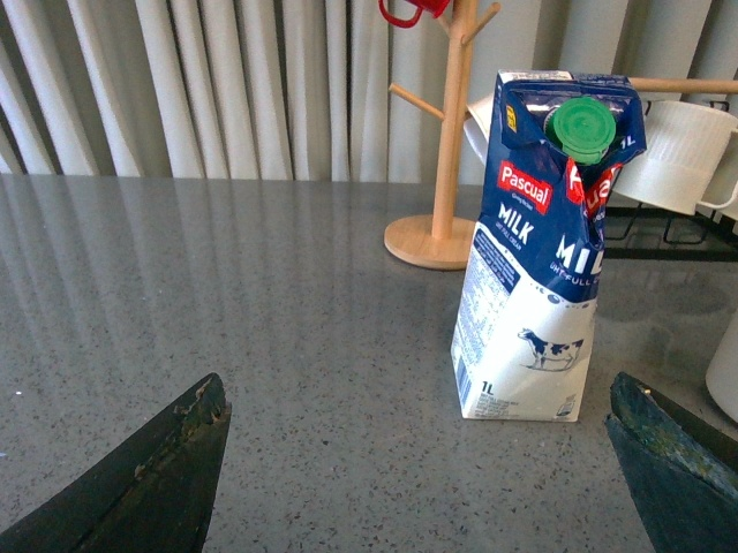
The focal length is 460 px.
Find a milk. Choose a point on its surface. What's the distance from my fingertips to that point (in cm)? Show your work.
Where the fingertips would meet: pixel (409, 380), depth ≈ 10.2 cm
Milk: pixel (536, 265), depth ≈ 23.4 cm
Ahead = object depth − fingertip depth = 23.4 − 10.2 = 13.2 cm
Right of the fingertips ≈ 7.6 cm
Down from the fingertips ≈ -3.1 cm
Straight-line distance = √(ahead² + right² + down²) = √(13.2² + 7.6² + (-3.1)²) = 15.5 cm
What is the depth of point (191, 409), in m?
0.08
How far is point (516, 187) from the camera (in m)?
0.25
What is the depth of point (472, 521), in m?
0.23
